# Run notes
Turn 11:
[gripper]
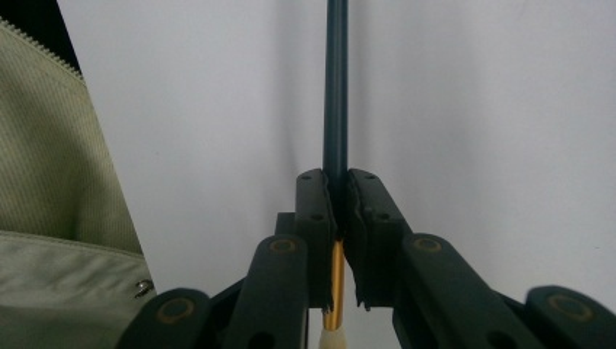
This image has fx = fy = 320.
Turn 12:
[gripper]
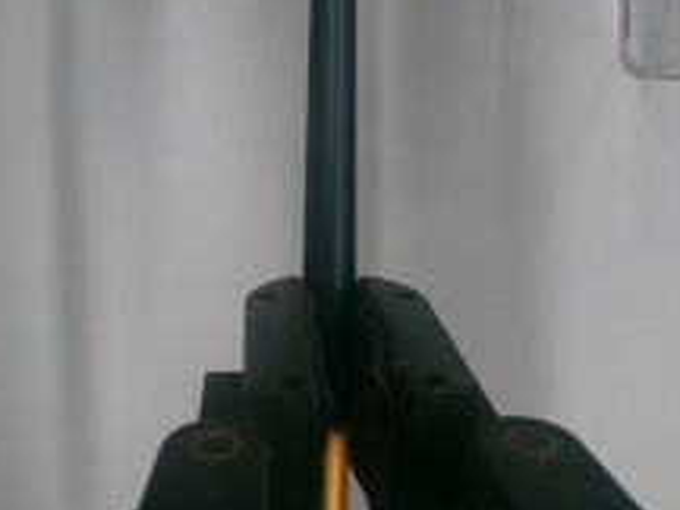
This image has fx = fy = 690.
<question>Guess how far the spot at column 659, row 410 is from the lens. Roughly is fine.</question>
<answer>23 cm</answer>
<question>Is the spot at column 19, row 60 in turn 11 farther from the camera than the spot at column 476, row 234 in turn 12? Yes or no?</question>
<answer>no</answer>
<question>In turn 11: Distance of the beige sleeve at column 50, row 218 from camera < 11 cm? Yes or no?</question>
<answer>no</answer>
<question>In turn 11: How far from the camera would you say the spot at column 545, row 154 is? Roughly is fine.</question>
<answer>14 cm</answer>
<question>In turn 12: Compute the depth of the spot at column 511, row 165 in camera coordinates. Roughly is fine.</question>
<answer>22 cm</answer>
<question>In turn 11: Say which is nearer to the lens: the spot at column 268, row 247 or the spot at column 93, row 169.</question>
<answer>the spot at column 268, row 247</answer>
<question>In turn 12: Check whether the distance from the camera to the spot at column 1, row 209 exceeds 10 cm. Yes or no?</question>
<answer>yes</answer>
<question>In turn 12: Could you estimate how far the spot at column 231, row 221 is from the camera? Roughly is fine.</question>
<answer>20 cm</answer>
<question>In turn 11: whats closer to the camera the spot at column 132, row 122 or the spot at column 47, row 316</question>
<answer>the spot at column 132, row 122</answer>
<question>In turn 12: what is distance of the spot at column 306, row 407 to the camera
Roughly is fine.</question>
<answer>7 cm</answer>
